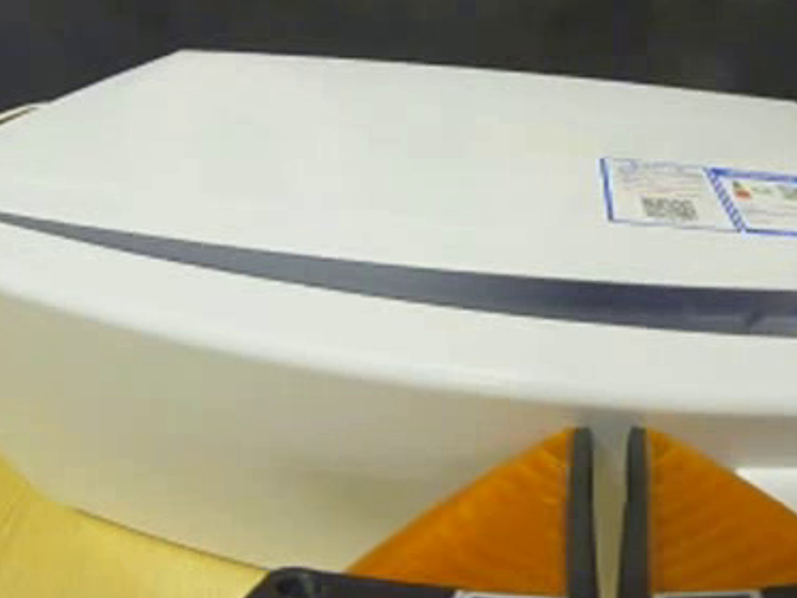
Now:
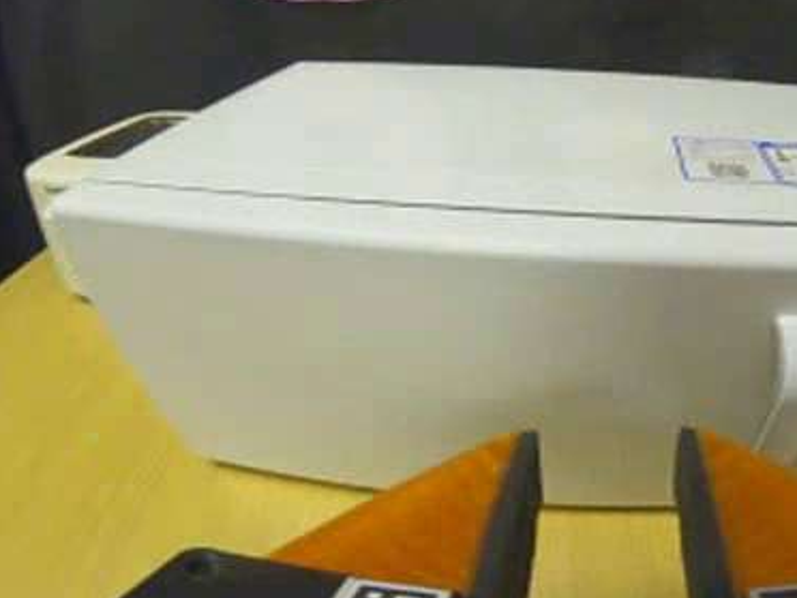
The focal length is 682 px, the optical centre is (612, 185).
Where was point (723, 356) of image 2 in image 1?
hidden
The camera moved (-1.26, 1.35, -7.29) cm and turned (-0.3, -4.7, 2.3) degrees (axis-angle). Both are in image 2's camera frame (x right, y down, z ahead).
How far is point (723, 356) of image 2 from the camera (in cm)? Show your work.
Same point in image 1: hidden, so can't triangulate
Depth ≈ 26.7 cm
